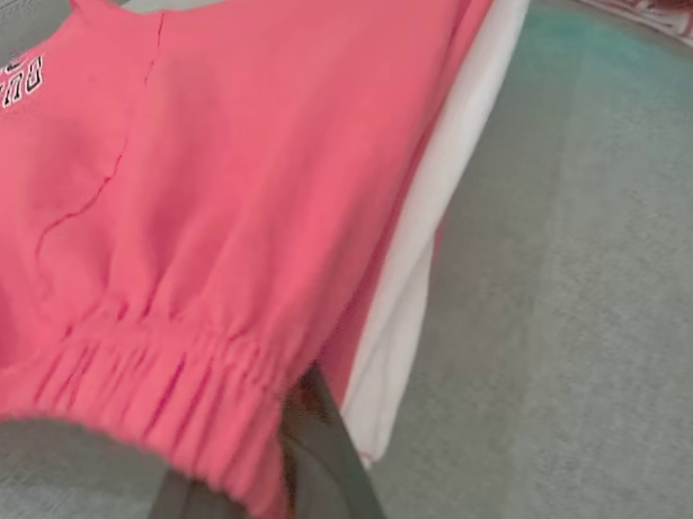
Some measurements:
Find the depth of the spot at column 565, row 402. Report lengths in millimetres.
Its depth is about 183 mm.
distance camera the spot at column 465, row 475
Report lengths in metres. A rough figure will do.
0.16 m, roughly.
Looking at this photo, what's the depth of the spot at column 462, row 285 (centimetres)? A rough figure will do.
That's 20 cm.
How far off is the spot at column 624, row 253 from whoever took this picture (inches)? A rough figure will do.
Estimated at 9 in.
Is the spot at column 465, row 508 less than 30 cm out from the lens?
yes
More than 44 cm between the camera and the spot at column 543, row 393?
no
